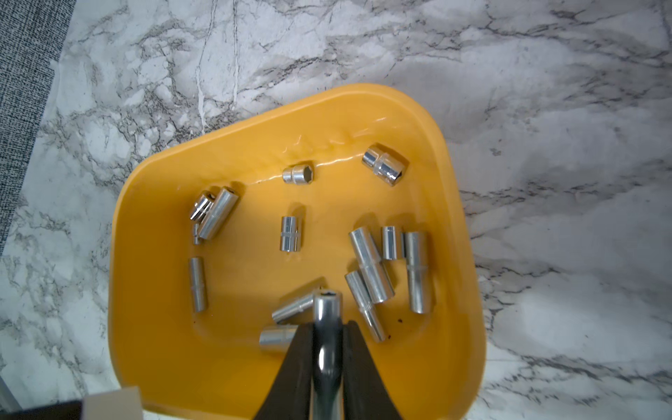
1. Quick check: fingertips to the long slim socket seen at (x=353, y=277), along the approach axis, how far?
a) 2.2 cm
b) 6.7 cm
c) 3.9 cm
b
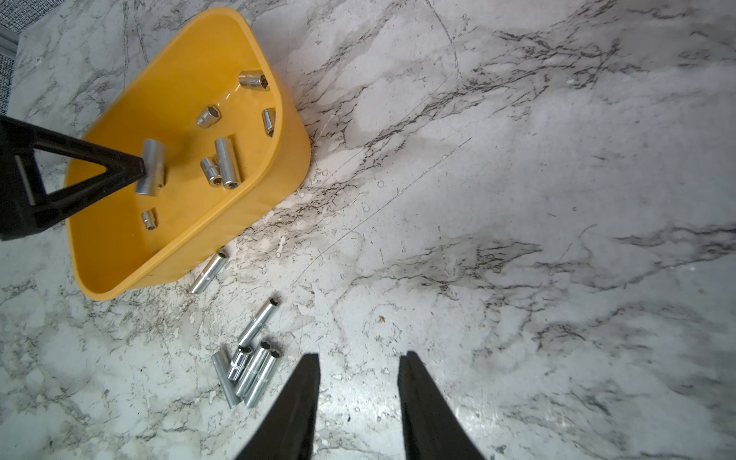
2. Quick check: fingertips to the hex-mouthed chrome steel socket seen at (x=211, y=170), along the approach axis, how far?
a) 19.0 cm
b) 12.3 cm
a
